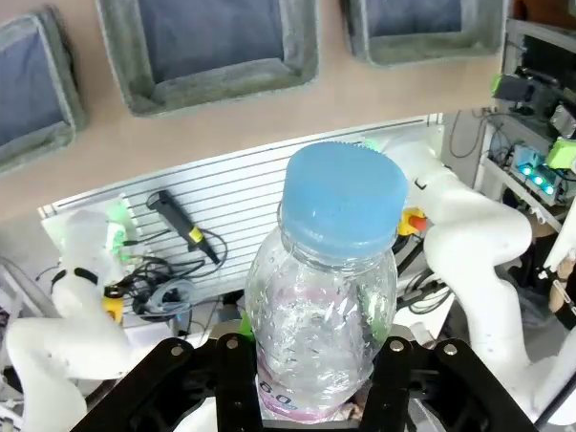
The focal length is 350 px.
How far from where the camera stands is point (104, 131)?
0.51 metres

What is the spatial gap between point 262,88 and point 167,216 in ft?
1.35

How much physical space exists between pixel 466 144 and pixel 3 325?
3324 millimetres

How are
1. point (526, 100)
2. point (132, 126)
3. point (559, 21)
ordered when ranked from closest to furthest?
1. point (526, 100)
2. point (132, 126)
3. point (559, 21)

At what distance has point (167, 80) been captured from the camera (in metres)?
0.49

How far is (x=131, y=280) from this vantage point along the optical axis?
87.5 centimetres

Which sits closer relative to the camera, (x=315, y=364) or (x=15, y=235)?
(x=315, y=364)

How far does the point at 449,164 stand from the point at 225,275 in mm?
1592

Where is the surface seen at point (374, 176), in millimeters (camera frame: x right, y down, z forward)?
(22, -10, 85)

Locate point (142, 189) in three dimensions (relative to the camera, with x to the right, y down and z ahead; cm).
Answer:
(-33.1, -6.0, 74.5)

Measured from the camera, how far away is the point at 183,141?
0.56 metres

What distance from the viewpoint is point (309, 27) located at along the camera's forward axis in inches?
17.99

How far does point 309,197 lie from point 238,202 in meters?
0.77

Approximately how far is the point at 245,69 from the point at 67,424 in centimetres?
61.4

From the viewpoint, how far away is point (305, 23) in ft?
1.54

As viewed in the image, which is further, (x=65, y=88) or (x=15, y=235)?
(x=15, y=235)

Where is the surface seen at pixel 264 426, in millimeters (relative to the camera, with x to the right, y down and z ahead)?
(-6, 53, 77)

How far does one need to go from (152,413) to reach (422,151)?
32.48 inches

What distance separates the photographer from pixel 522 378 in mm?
461

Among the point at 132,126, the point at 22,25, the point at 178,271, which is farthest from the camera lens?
the point at 178,271

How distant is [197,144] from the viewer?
57.4cm

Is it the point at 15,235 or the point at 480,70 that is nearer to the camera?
the point at 480,70

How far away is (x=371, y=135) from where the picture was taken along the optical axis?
810 mm
